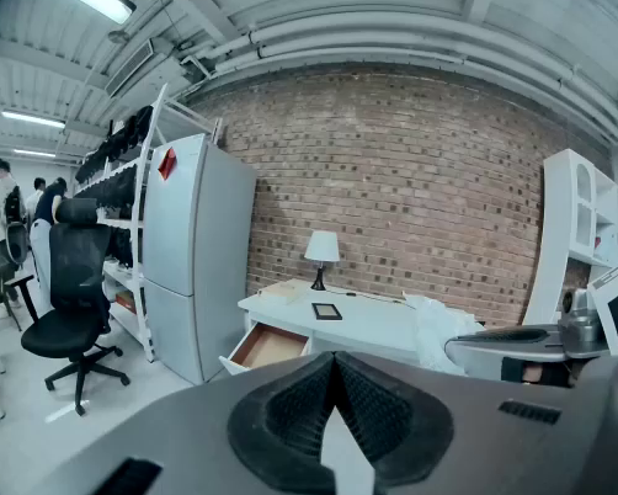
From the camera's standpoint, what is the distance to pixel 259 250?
1443 millimetres

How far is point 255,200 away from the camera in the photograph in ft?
4.73

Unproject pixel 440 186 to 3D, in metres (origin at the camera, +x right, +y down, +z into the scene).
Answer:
(0.836, -0.415, 1.019)

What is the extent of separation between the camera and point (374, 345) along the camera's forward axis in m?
0.59

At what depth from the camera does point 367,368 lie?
7.7cm

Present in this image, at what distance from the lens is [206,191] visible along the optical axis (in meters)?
0.95

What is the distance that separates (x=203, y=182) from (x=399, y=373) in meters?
1.12

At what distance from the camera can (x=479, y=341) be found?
10.3 centimetres

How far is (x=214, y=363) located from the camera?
111.0 cm

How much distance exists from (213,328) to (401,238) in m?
1.37

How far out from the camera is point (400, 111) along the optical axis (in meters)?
1.08

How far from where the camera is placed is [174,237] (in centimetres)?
91.8

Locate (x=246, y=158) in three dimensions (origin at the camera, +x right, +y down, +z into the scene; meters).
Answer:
(-0.519, -0.739, 1.462)

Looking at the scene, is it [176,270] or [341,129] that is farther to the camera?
[341,129]

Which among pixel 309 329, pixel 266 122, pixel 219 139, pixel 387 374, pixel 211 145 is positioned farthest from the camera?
pixel 219 139

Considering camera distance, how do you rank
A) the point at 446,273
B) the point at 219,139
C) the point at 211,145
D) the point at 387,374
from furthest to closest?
the point at 219,139 > the point at 446,273 > the point at 211,145 > the point at 387,374

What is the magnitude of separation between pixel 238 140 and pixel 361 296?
5.237 ft

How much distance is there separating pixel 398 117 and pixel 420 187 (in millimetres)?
536

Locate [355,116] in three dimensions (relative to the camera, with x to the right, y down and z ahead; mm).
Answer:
(308, -950, 1179)

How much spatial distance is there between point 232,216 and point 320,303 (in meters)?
0.79

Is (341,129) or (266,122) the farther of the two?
(266,122)

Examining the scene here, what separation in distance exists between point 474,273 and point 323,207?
1.14 meters

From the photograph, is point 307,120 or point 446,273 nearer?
point 446,273
